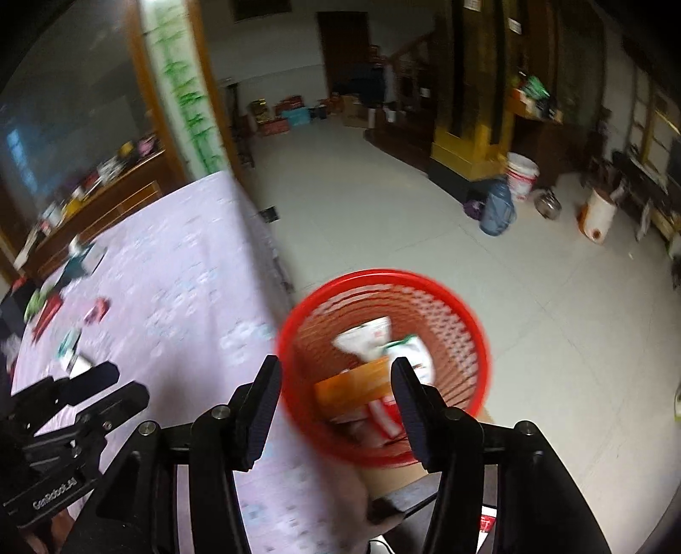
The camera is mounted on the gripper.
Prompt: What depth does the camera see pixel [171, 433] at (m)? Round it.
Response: Approx. 0.06 m.

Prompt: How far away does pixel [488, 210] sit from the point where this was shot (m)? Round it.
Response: Approx. 1.38 m.

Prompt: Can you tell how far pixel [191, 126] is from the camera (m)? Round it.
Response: Approx. 0.91 m.

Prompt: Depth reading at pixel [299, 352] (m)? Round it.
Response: Approx. 0.27 m.

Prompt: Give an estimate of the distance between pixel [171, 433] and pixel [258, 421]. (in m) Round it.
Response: Approx. 0.03 m.

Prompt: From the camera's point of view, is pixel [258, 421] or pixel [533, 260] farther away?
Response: Pixel [533, 260].

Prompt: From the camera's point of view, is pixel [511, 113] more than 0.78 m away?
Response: Yes.

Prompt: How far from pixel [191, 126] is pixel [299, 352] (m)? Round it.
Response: Approx. 1.25 m.

